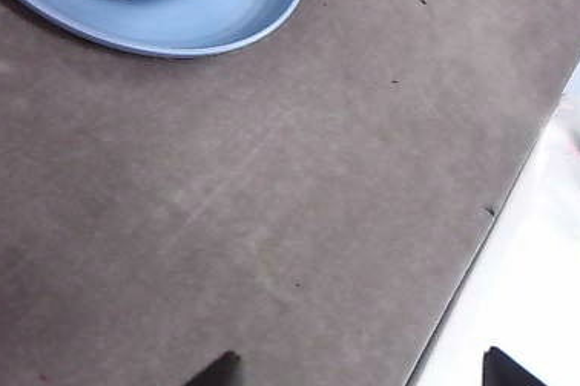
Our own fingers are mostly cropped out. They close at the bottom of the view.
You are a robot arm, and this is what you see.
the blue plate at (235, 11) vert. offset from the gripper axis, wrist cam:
up: 0.033 meters
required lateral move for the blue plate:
left
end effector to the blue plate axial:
0.318 meters
